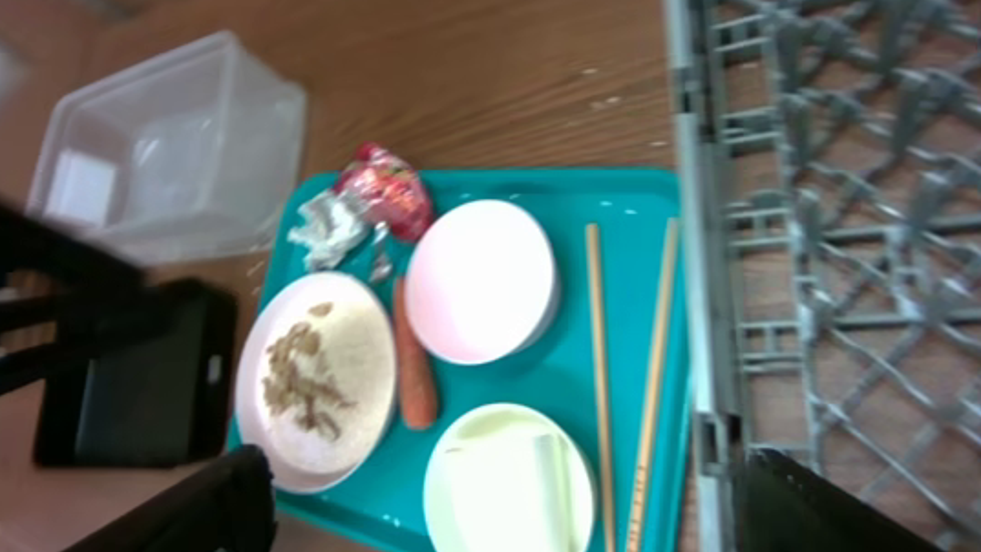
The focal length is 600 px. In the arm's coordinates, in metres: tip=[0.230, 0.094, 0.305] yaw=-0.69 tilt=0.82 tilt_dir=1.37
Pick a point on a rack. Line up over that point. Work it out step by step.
Rack: pixel (892, 211)
Where the gripper would land: (710, 446)
Offset right in the image ≈ 0.101 m
Offset up in the image ≈ 0.131 m
Image right, in the arm's axes = (cos(yaw), sin(yaw)) = (cos(-0.69), sin(-0.69)) = (0.771, -0.637)
Image up, in the arm's axes = (-sin(yaw), cos(yaw)) = (0.637, 0.771)
Move = offset right × image right + offset up × image up = 0.101 × (0.771, -0.637) + 0.131 × (0.637, 0.771) = (0.161, 0.037) m
New position = tip + move = (0.230, 0.094) + (0.161, 0.037) = (0.391, 0.131) m
Distance to move = √(0.161² + 0.037²) = 0.165 m
Lined up already (within 0.02 m)? 0.165 ≥ 0.02, so no
